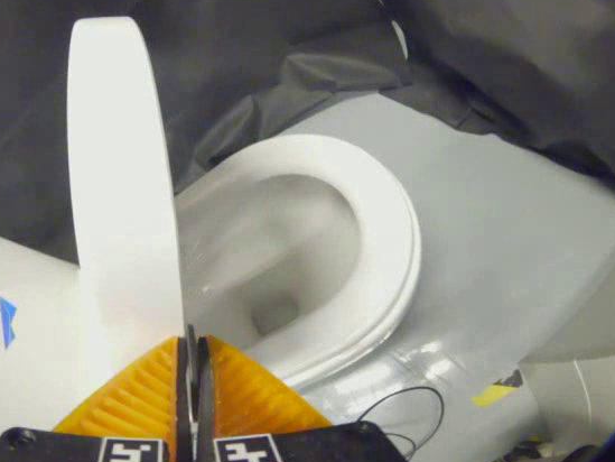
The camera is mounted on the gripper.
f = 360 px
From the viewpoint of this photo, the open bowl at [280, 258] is 589mm away.
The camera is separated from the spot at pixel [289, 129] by 1077mm.
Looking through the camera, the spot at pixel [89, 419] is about 72mm away.
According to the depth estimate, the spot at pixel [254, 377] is 111mm from the camera.
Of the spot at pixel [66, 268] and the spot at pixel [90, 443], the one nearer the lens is the spot at pixel [90, 443].
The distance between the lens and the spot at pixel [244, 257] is 561mm.
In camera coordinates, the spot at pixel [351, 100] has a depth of 1066mm.
